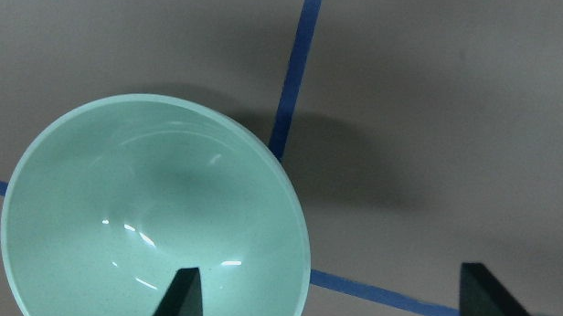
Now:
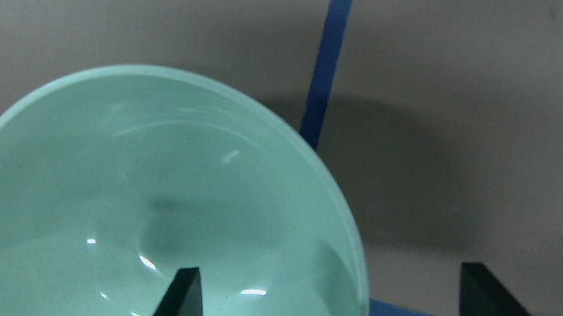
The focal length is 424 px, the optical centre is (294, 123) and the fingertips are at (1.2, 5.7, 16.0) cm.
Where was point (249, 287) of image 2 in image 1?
[228, 259]
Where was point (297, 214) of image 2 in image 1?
[266, 203]
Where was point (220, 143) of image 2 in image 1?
[207, 148]
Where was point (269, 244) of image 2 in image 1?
[243, 227]
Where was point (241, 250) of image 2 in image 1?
[222, 232]
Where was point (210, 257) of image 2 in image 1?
[197, 237]
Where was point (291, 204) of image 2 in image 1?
[261, 195]
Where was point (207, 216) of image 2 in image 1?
[195, 205]
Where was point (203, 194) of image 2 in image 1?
[193, 187]
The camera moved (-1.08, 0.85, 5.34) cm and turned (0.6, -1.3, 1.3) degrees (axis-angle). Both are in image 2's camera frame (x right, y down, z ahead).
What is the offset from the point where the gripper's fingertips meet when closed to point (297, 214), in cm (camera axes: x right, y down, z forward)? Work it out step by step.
Match in image 1: (266, 203)
Lens distortion: small
Corrected for the turn = (266, 203) rotated by (-0.6, 1.3, -1.3) degrees = (277, 208)
Shift in x = 277 - 297 = -20 px
Pixels from centre = 277 - 294 = -17 px
Depth = (focal length × move right - pixels from centre × move ahead) / shift = (424 × (-1.08) - (-17) × 5.34) / (-20) = (-457.92 - (-90.78)) / (-20) = -367.14 / (-20) = 18.4 cm
Right of the camera = (x - centre x) × depth / focal length = (297 - 294) × 18.4 / 424 = 0.1 cm
Down from the camera = (y - centre y) × depth / focal length = (214 - 123) × 18.4 / 424 = 3.9 cm
Offset = (right, down, depth) - fingertips = (0.1, 3.9, 18.4) - (1.2, 5.7, 16.0) = (-1.1, -1.8, 2.4) cm
Would closing now pinch that exact spot? no
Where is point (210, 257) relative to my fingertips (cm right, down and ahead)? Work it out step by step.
Match in image 1: (197, 237)
Lens distortion: small
Corrected for the turn = (197, 237) rotated by (-0.6, 1.3, -1.3) degrees = (209, 243)
Shift in y = 243 - 257 = -14 px
Pixels from centre = 243 - 123 = 120 px
Depth = (focal length × move down - pixels from centre × move ahead) / shift = (424 × 0.85 - 120 × 5.34) / (-14) = (360.4 - 640.8) / (-14) = -280.4 / (-14) = 20.0 cm
Right of the camera = (x - centre x) × depth / focal length = (210 - 294) × 20.0 / 424 = -4.0 cm
Down from the camera = (y - centre y) × depth / focal length = (257 - 123) × 20.0 / 424 = 6.3 cm
Offset = (right, down, depth) - fingertips = (-4.0, 6.3, 20.0) - (1.2, 5.7, 16.0) = (-5.2, 0.6, 4.0) cm
Would closing now pinch that exact spot? no
